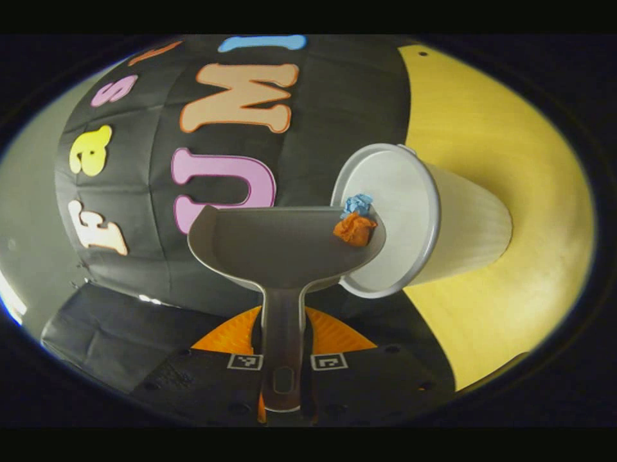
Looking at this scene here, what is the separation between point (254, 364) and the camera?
0.060 metres

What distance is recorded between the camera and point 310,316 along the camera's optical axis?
114 mm

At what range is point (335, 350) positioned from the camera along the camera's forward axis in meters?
0.080

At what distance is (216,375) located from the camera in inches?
1.91

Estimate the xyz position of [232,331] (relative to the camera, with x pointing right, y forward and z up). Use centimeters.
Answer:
(-3.8, 8.9, -6.0)

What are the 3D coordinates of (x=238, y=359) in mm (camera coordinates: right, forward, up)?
(-26, 63, -59)

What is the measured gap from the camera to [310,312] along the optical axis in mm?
119

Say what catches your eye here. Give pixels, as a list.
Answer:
- pale garbage bin (455, 218)
- orange paper ball (355, 230)
- grey dustpan (275, 248)
- blue paper ball (358, 204)

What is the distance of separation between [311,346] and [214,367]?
1.82 inches

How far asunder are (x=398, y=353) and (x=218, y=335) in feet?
0.288

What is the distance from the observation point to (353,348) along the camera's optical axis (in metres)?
0.081

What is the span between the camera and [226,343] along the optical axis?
79 millimetres

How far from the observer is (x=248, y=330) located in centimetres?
9.1
